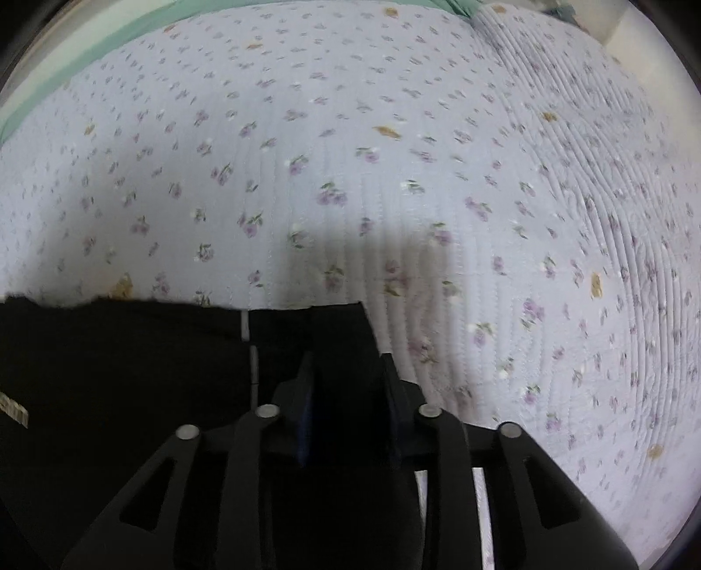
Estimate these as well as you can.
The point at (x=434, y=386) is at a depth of 0.140 meters.
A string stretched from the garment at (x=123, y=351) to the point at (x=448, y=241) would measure 0.215 meters.
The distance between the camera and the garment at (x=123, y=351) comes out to 0.119 meters.
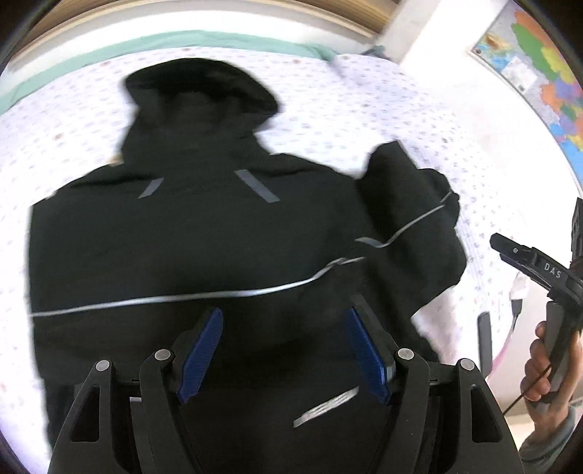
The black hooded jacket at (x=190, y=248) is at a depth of 0.235 meters.
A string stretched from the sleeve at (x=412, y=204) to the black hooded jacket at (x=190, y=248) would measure 0.291 meters.
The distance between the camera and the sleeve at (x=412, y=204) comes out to 0.274 meters.
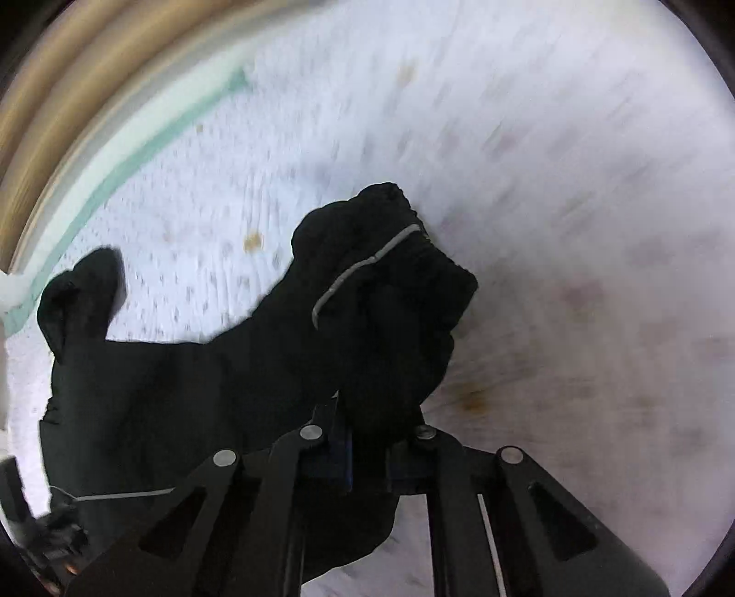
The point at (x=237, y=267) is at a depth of 0.300 meters.
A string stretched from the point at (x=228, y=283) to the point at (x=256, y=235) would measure 0.065 meters.
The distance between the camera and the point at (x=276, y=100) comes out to 0.419 meters.
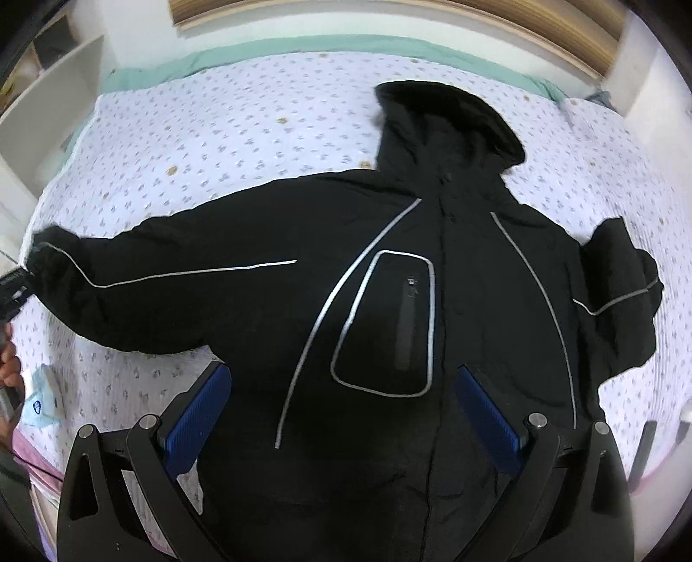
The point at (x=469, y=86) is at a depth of 0.509 meters.
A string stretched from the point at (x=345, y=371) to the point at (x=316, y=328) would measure 0.058 meters.
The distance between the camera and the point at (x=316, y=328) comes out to 0.295 meters.
